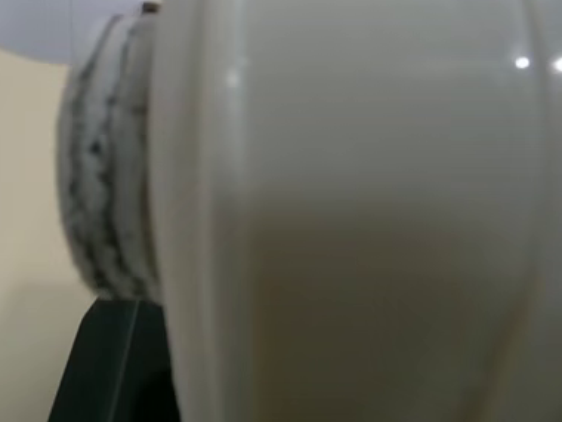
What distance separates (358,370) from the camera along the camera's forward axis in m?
0.058

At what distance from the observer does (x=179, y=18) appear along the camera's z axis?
0.059 metres

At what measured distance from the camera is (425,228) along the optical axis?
0.052 m

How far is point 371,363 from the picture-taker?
0.058 metres

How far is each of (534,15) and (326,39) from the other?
21 millimetres

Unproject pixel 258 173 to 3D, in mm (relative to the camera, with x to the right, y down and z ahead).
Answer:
(-2, -3, 50)

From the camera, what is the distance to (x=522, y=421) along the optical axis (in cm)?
6.3

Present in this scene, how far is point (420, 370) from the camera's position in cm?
5.9

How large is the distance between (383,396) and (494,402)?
0.038 ft

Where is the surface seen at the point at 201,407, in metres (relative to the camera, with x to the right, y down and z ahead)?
(-0.008, 0.021, 0.063)

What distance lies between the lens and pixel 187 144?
5.3 cm

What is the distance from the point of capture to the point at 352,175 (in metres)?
0.050

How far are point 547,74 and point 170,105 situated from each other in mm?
35

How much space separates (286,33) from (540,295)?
0.033m

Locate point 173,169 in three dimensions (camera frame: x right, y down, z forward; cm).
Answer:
(-1.0, -0.4, 5.5)

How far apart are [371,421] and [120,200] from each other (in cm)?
3.4

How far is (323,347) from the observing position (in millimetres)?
57
